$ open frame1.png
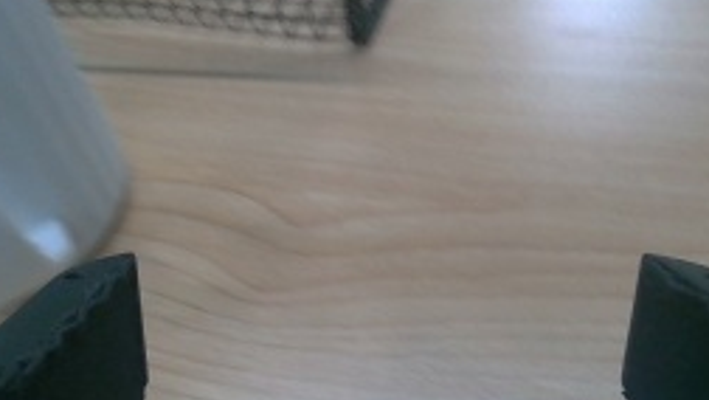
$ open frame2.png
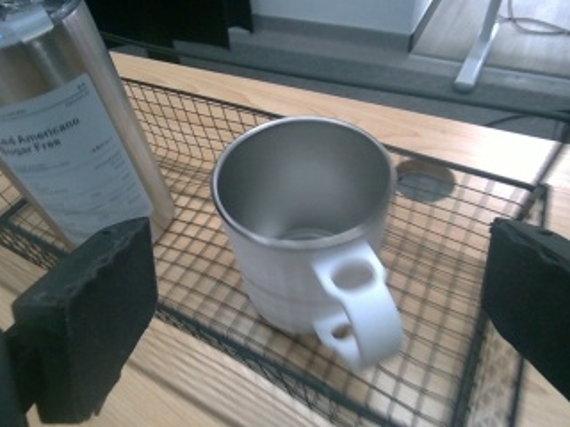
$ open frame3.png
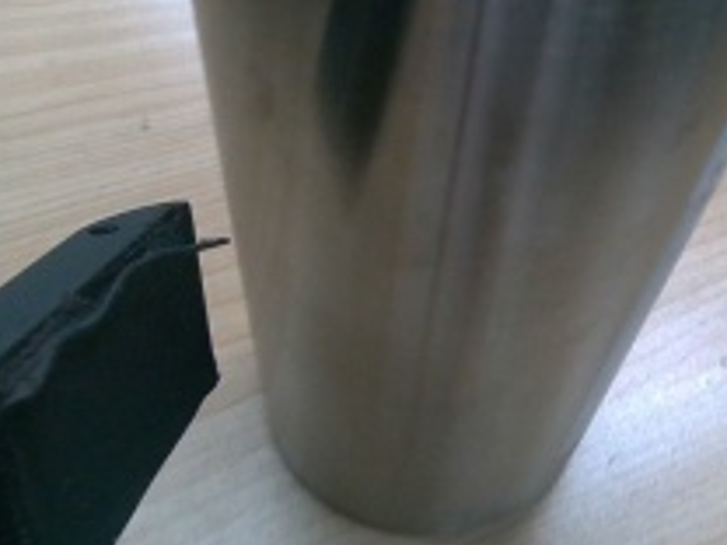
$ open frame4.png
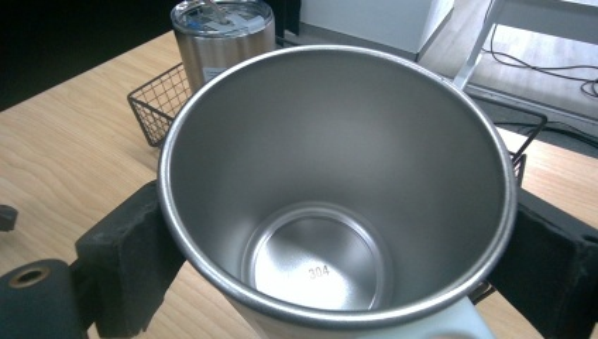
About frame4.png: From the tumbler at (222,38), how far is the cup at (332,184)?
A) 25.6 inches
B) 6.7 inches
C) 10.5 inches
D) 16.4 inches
B
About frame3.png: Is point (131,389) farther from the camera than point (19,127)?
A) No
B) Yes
A
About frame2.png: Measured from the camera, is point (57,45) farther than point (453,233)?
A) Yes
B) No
B
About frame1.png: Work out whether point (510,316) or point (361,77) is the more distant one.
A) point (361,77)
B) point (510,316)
A
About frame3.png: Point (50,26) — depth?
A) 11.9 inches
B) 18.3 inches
A
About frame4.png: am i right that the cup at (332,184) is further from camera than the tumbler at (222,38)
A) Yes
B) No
B
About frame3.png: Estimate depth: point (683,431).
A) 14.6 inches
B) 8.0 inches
B
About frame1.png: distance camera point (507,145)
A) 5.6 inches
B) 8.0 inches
B
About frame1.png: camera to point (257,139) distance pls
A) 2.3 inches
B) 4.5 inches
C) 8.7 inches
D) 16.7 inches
C
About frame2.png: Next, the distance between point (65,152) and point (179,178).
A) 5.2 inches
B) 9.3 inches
A
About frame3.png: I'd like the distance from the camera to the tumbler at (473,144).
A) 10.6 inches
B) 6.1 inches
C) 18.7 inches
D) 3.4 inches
D
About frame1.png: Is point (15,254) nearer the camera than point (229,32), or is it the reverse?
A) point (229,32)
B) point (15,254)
B
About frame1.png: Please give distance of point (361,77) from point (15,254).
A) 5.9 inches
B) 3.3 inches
A
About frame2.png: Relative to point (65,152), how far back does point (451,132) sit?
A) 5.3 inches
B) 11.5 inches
A
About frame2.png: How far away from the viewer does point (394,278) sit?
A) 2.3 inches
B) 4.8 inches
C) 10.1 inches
C
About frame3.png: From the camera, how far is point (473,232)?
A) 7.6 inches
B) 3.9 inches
B
